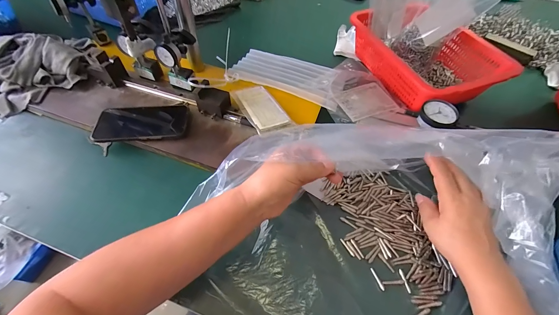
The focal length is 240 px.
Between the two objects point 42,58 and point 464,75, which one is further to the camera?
point 464,75

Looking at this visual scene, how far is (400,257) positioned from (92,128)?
0.552 m

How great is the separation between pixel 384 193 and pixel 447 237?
110 mm

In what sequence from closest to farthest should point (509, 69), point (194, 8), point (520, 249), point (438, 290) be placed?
point (520, 249) < point (438, 290) < point (509, 69) < point (194, 8)

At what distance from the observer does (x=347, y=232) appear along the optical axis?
36.6 centimetres

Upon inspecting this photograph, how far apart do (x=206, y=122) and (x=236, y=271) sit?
27.2 cm

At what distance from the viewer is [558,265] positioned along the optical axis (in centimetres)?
34.3

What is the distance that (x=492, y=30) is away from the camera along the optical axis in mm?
674

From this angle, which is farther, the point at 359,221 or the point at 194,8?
the point at 194,8

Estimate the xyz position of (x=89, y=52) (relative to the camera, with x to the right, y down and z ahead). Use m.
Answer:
(-0.368, -0.203, 0.475)

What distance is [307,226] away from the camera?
1.202 ft

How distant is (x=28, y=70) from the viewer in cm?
48.2

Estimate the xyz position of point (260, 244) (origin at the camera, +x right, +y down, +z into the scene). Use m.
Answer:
(-0.027, 0.119, 0.337)

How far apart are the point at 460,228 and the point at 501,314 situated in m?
0.089

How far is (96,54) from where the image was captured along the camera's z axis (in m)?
0.478

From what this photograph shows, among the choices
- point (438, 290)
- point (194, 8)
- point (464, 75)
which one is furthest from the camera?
point (194, 8)

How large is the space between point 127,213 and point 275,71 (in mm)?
437

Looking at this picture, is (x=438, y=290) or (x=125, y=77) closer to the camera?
(x=438, y=290)

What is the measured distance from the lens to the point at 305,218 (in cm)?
37.8

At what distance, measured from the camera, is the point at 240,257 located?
328mm

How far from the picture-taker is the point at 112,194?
1.525 ft

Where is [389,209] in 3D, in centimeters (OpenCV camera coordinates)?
(17.2, 8.1, 38.2)

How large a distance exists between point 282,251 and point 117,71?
18.85 inches
